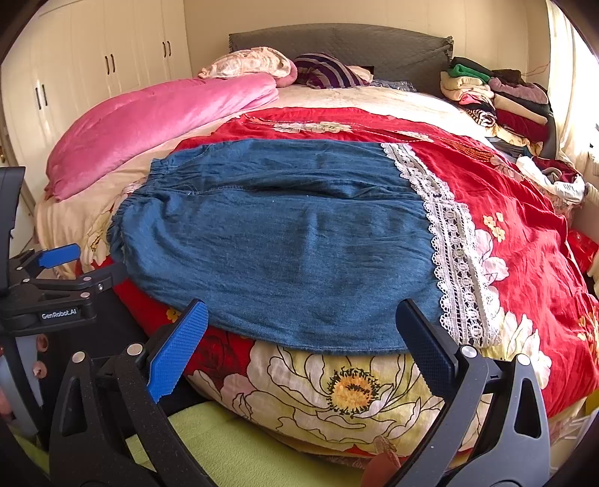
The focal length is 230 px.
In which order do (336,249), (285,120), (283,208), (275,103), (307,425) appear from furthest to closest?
(275,103), (285,120), (283,208), (336,249), (307,425)

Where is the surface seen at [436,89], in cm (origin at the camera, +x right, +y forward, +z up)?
(116.7, 140.0, 127.3)

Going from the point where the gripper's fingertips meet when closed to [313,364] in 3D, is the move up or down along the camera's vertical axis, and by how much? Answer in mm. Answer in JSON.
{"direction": "down", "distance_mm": 62}

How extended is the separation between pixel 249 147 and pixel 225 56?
1117 millimetres

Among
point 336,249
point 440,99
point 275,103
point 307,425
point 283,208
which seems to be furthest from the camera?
point 440,99

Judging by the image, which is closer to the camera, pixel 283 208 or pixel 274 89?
pixel 283 208

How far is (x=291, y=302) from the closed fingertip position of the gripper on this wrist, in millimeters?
66

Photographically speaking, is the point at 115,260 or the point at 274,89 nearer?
the point at 115,260

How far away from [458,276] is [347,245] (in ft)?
0.41

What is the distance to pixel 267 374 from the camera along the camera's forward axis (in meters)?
0.16

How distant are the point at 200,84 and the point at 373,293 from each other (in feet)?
3.18

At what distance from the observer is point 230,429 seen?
0.16 meters

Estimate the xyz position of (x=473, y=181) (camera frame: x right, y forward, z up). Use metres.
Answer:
(0.318, 0.324, 0.105)

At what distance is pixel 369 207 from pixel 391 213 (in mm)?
28

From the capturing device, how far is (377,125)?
56.6 centimetres

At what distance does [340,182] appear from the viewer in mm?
299

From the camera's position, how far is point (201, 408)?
0.535ft

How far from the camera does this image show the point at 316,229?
24.8 cm

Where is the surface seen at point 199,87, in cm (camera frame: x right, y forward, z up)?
(-39.0, 69.8, 59.5)

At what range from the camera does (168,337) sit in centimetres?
7.4

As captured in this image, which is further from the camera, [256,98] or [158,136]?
[256,98]

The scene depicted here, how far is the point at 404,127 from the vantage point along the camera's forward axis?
555 mm

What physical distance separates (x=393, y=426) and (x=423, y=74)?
7.213ft

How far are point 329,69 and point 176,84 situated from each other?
3.280ft

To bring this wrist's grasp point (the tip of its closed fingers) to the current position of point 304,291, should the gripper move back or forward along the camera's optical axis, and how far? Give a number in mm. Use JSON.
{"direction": "forward", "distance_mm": 71}

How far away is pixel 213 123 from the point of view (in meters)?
0.73

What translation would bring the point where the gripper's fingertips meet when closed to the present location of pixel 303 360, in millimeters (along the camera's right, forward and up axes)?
(2, 35, -59)
